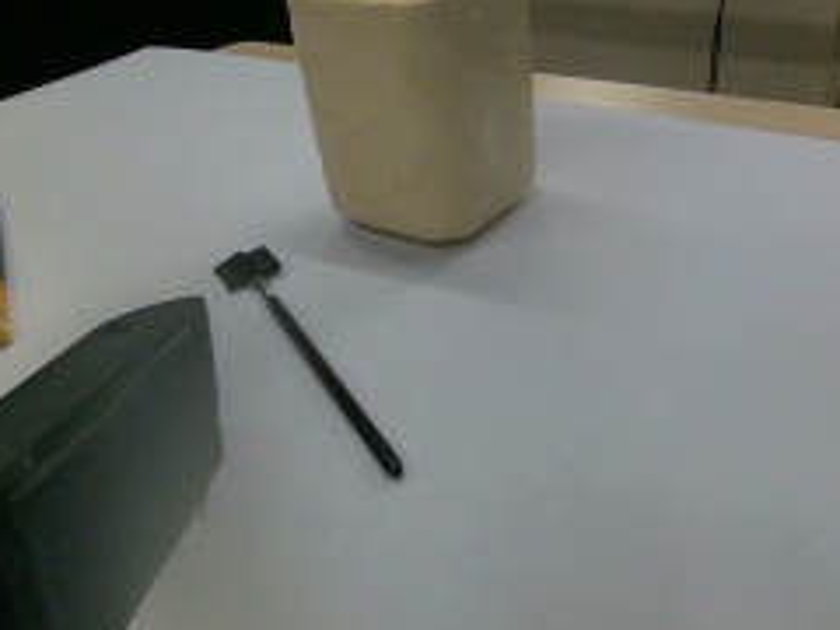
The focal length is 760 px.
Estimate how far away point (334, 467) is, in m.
0.236
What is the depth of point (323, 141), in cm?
34.0
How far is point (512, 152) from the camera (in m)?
0.345
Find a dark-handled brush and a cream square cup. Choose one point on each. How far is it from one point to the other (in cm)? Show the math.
Dark-handled brush: at (250, 267), depth ≈ 33.5 cm
Cream square cup: at (407, 22), depth ≈ 28.4 cm
Difference across the image ≈ 11.8 cm
Depth difference = 33.5 - 28.4 = 5.1 cm
Straight-line distance = sqrt(difference across the image^2 + depth difference^2) = sqrt(11.8^2 + 5.1^2) = 12.9 cm
